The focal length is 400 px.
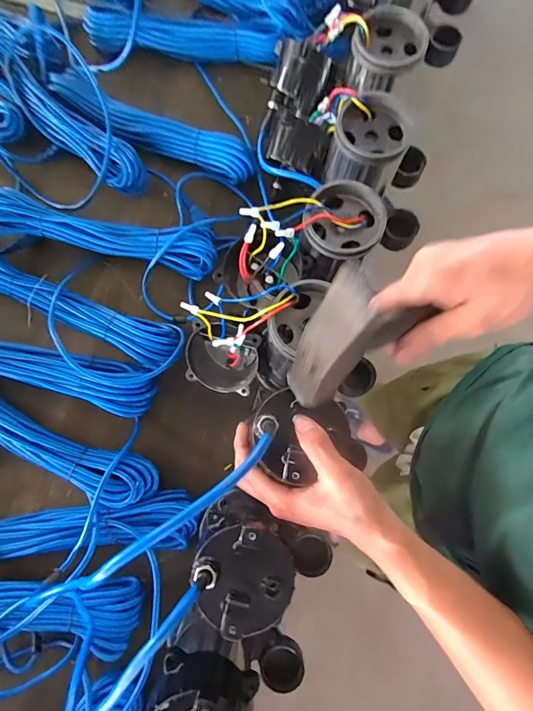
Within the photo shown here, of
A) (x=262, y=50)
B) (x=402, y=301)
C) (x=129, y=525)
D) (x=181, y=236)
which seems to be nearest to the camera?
(x=402, y=301)

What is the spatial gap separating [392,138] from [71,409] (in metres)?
0.563

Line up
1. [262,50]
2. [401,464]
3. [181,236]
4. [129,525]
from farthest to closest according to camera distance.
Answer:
[262,50] > [181,236] > [401,464] > [129,525]

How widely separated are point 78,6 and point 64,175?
0.378 metres

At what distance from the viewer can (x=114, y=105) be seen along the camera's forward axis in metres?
0.662

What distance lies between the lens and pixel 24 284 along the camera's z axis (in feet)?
1.914

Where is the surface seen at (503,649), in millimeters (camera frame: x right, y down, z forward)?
(175, 219, 287)

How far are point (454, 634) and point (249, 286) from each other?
1.329ft

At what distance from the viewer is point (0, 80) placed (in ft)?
2.208

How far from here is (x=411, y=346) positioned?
0.983 ft

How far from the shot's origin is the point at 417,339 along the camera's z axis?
298 millimetres

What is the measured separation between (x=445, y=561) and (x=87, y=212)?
0.691 meters

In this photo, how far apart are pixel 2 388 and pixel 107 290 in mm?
214

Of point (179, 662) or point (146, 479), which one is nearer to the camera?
point (179, 662)

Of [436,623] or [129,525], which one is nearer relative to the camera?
[436,623]

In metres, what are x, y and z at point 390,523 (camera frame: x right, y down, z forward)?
(0.102, 0.140, 0.325)

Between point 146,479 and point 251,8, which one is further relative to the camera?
point 251,8

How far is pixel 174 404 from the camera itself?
0.584m

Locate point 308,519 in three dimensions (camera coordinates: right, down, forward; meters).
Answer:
(0.035, 0.142, 0.334)

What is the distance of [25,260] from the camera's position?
0.644 meters

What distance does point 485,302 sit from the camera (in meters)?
0.276

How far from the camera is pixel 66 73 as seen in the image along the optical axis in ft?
2.269

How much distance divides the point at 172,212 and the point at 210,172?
0.298 feet
